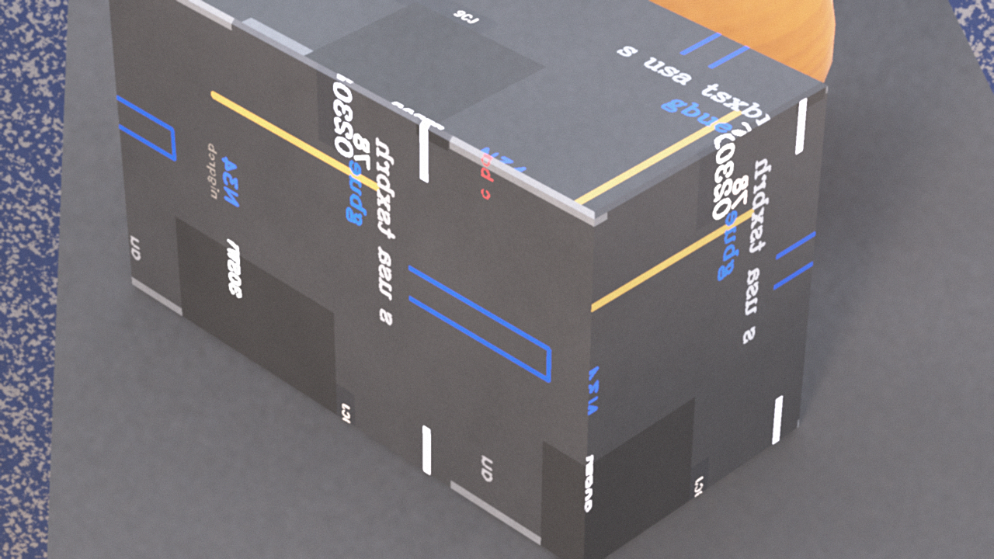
- point <988, 284> distance from lens: 599 millimeters.
- real distance point <630, 392> to point <404, 185>: 55 millimeters.
- point <614, 122> camera depth: 499 millimeters.
- point <539, 383> distance from viewpoint: 506 millimeters.
- sensor-to-point <630, 392> distance: 506 millimeters.
